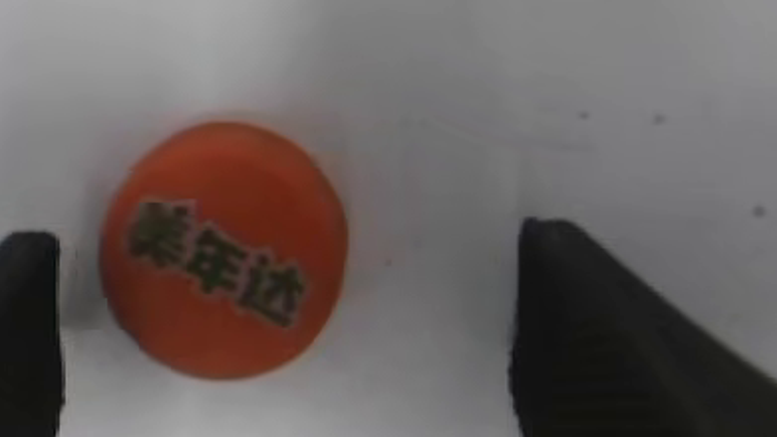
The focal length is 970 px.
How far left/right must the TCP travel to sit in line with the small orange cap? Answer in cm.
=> Left by 0.7 cm.
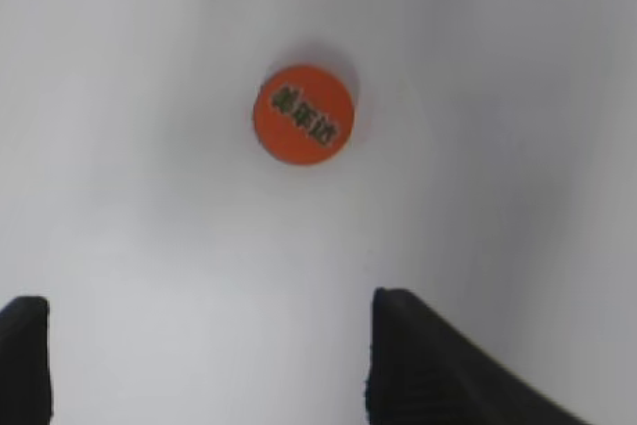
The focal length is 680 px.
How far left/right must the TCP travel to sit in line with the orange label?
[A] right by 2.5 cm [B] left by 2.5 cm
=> [A] right by 2.5 cm
